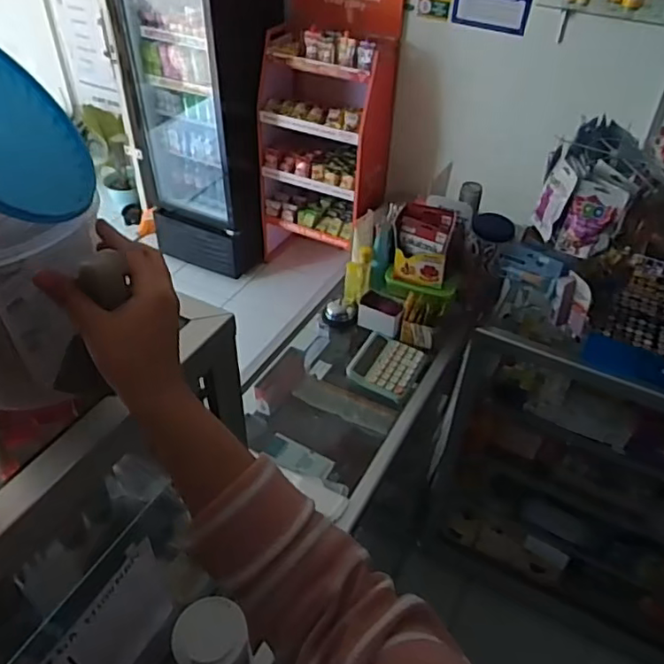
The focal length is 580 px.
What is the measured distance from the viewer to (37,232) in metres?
0.404

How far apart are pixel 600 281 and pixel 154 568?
3.361 ft

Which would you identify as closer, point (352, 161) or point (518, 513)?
point (518, 513)

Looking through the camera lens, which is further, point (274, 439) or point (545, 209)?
point (274, 439)

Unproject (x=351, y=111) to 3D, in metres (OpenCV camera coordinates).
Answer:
(0.081, -0.941, 2.480)

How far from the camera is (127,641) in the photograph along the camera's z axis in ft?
2.104

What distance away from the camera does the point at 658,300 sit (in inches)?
54.29

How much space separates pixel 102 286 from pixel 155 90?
2543mm

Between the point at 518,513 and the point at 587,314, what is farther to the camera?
the point at 518,513

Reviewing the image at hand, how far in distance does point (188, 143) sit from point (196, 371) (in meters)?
2.455

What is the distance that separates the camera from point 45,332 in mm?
439

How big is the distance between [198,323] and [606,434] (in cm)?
129.4

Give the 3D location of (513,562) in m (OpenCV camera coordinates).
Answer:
(0.615, 0.779, 1.958)

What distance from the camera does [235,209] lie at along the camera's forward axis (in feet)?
9.366

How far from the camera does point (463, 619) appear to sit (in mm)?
2140

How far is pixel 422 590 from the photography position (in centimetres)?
211.4

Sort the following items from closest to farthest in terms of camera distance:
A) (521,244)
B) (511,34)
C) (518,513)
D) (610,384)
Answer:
(521,244)
(610,384)
(518,513)
(511,34)

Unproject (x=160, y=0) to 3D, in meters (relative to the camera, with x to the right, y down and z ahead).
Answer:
(-0.685, -1.327, 2.319)

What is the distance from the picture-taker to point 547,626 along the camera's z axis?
6.672 feet

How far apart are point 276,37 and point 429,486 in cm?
194.4

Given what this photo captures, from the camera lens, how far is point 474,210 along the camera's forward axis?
1338mm

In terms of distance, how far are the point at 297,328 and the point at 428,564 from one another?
1.152 meters

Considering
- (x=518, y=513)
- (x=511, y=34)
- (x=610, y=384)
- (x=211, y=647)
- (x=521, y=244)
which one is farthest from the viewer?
(x=511, y=34)
